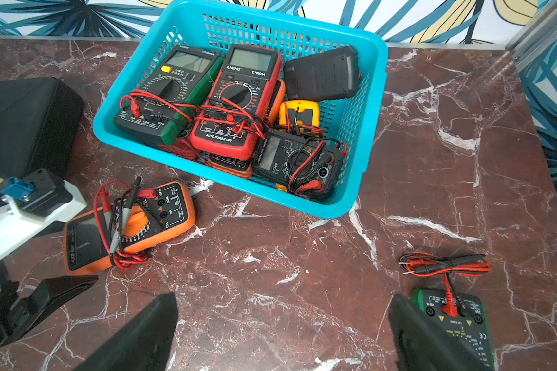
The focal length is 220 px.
Q: If you rescaled a life-size picture of the teal basket @ (209, 24) to the real size of the red meter, would it get smaller?
A: Yes
Q: Would the teal basket @ (209, 24) slide through a gap that the red meter only barely fits through?
A: No
